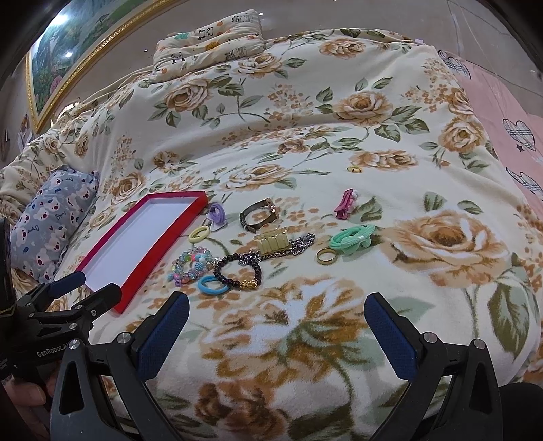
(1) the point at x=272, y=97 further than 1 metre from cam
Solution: no
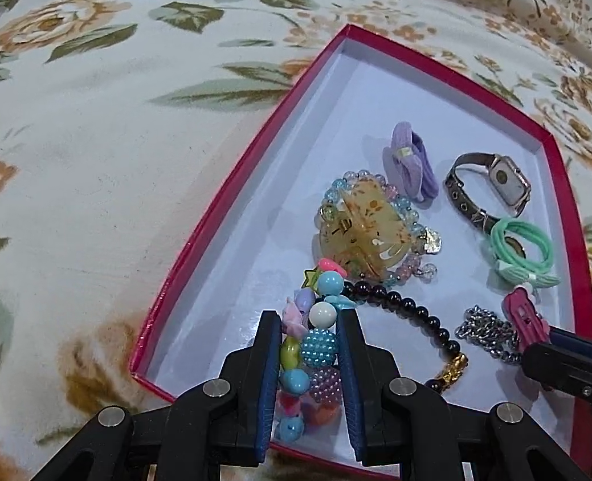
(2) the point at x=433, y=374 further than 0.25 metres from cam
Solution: no
